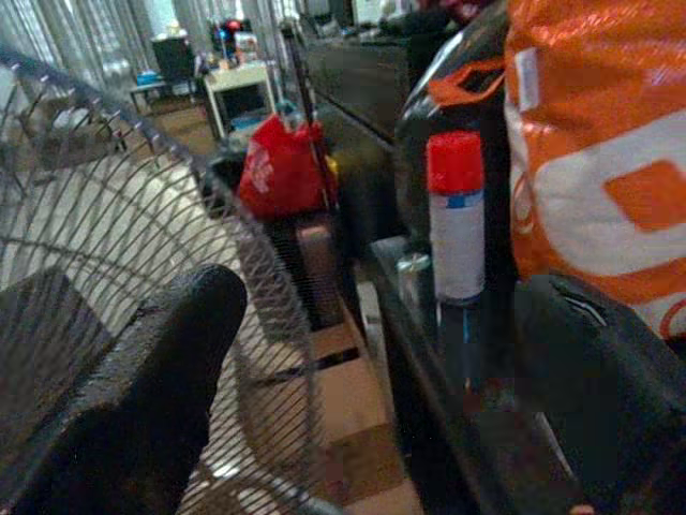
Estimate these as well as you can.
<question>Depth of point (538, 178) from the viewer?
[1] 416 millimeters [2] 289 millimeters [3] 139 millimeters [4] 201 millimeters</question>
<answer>1</answer>
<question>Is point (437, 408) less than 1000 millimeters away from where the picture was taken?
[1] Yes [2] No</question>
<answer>1</answer>
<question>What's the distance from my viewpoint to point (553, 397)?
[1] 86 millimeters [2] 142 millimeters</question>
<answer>1</answer>
